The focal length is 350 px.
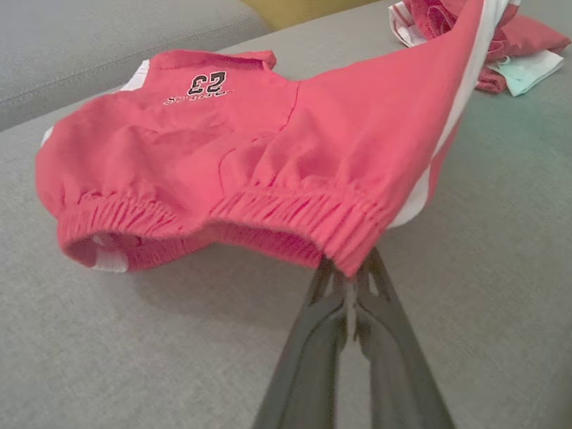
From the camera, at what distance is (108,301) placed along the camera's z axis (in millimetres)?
211

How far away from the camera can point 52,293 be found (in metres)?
0.218

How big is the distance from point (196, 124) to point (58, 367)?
18.1 centimetres

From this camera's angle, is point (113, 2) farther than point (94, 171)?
Yes

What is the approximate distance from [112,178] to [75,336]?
8.6 cm

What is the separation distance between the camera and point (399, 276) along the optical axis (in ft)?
0.678

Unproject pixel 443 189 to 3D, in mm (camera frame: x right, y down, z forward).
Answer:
(120, -20, 249)

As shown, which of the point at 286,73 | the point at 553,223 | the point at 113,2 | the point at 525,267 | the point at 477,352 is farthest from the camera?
the point at 113,2

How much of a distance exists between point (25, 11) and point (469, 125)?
0.703m

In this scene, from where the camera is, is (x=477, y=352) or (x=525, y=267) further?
(x=525, y=267)

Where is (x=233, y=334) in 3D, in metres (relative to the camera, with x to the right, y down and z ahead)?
(-0.028, 0.065, 0.192)

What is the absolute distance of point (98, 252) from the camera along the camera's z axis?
199mm

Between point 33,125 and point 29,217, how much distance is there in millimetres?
146

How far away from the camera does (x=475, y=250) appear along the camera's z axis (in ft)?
0.714

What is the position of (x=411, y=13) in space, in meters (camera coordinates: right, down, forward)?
(0.147, -0.240, 0.390)

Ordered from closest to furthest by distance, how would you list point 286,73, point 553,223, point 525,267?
1. point 525,267
2. point 553,223
3. point 286,73

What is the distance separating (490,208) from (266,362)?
19.2 centimetres

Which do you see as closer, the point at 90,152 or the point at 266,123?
the point at 90,152

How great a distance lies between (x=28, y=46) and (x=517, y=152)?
64.2 centimetres

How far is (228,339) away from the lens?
0.626 feet

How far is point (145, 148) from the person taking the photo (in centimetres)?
23.0

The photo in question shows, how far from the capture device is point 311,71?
37.0 centimetres

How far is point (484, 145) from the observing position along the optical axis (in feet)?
0.918
